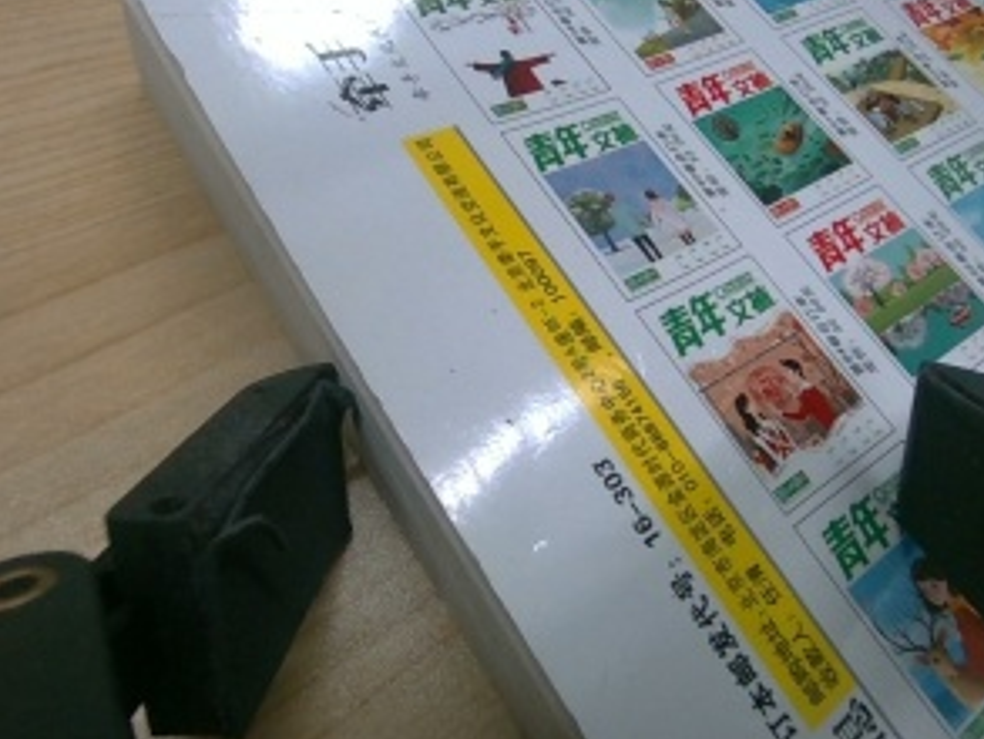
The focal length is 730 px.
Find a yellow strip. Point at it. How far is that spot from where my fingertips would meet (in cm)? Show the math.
Where the fingertips would meet: pixel (607, 411), depth ≈ 11.4 cm
Yellow strip: pixel (750, 586), depth ≈ 8.9 cm
Forward = object depth − fingertip depth = 8.9 − 11.4 = -2.5 cm
Right of the fingertips ≈ 1.5 cm
Down from the fingertips ≈ 2.0 cm
Total distance = √(forward² + right² + down²) = √((-2.5)² + 1.5² + 2.0²) = 3.5 cm
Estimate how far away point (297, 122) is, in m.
0.104
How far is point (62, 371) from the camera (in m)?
0.105
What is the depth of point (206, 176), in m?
0.117
